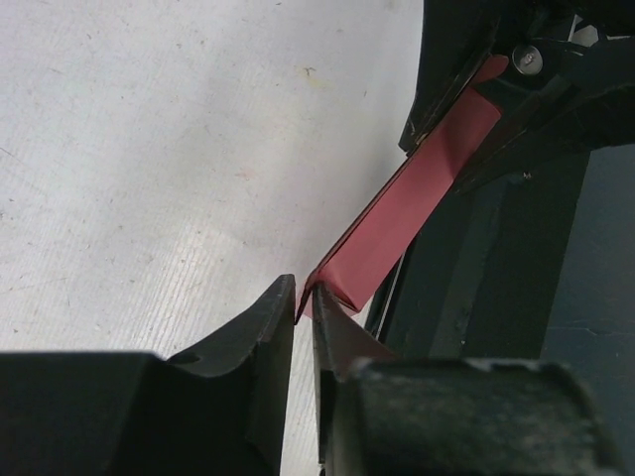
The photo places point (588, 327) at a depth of 0.331 m.
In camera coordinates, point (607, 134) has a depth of 0.115 m.
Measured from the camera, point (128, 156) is 0.282 m away.
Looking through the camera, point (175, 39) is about 0.297 m away.
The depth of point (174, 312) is 0.277 m.
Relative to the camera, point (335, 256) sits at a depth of 0.145 m.
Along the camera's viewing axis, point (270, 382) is 0.085 m out.
